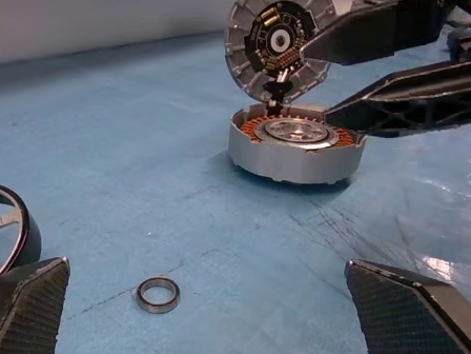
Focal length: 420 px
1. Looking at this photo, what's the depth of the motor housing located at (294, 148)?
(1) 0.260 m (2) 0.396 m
1
